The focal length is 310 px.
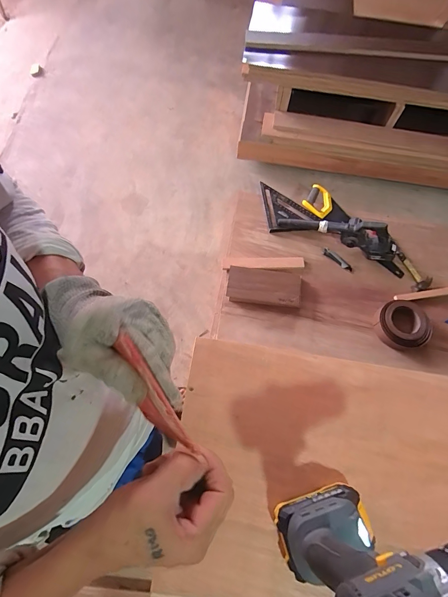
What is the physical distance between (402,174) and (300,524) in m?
1.674

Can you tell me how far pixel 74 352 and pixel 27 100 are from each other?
2180 millimetres

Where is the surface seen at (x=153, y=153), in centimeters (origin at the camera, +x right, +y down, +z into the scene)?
(-38.8, -79.7, 168.6)

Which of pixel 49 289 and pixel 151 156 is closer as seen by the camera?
pixel 49 289

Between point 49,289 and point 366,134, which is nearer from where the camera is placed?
point 49,289

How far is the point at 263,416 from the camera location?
45.8cm

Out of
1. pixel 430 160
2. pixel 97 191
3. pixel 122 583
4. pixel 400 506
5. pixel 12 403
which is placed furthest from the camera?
pixel 97 191

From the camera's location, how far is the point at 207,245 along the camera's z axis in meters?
1.499

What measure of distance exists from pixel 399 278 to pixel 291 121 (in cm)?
90.1

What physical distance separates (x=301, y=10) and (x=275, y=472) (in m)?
2.143

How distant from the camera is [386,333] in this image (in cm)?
120.9

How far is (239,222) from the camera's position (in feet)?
4.648

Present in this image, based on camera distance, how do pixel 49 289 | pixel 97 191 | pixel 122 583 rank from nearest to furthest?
pixel 49 289 < pixel 122 583 < pixel 97 191

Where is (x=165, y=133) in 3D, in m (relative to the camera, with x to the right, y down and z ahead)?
(-0.336, -0.947, 1.761)

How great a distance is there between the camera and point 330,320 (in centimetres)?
125.9

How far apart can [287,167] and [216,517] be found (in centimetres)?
169.4

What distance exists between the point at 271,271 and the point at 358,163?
75.5 cm

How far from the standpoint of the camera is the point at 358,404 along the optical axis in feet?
1.546

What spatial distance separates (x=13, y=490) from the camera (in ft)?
0.759

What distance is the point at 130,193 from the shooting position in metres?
1.646

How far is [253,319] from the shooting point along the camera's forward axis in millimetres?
1249

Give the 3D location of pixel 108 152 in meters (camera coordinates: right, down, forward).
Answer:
(-0.640, -0.811, 1.708)

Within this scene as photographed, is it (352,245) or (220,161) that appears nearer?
(352,245)
